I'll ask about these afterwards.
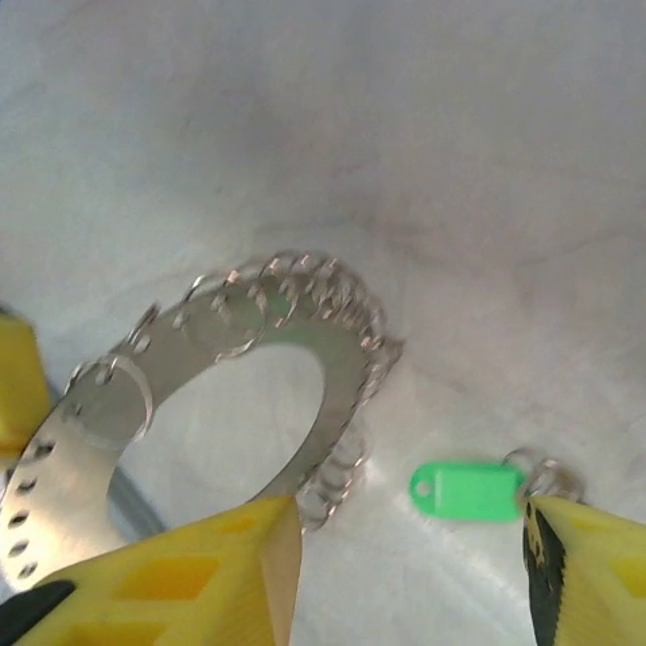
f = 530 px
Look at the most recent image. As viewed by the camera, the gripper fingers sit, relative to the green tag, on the left.
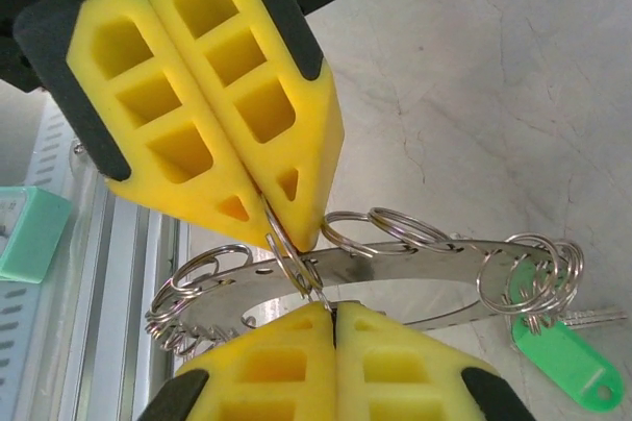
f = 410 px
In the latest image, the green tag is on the right.
